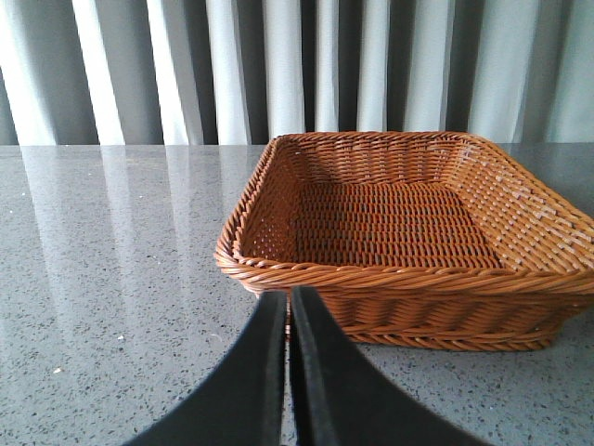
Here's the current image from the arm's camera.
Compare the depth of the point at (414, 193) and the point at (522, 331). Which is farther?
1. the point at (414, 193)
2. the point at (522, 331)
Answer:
1
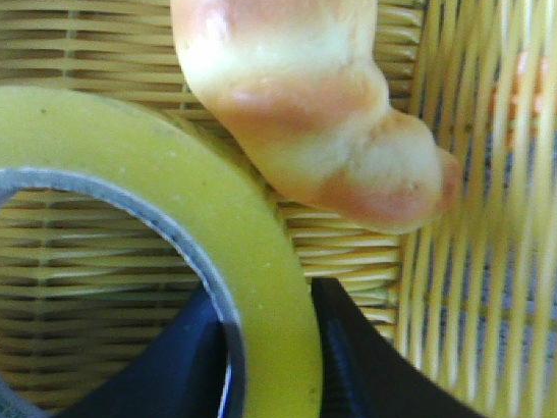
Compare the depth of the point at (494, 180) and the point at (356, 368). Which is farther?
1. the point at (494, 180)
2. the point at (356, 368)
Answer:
1
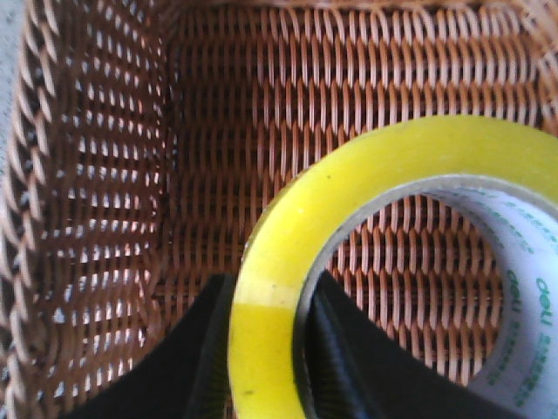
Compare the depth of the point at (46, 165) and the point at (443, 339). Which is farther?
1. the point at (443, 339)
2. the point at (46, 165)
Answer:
1
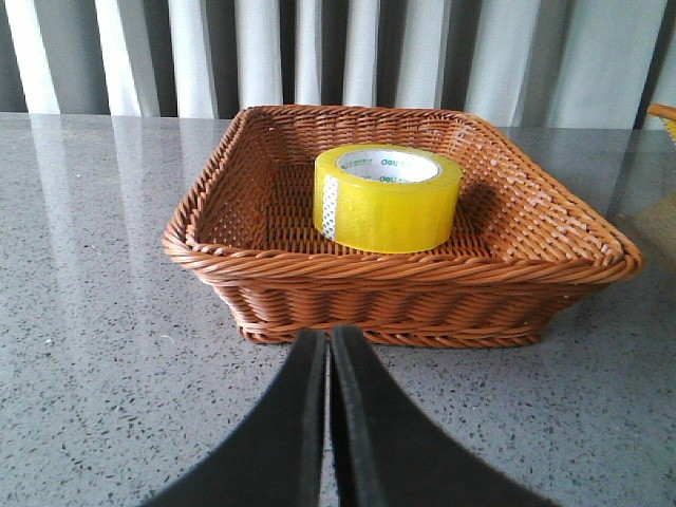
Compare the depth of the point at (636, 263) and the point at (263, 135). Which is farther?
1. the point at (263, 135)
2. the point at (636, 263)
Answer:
1
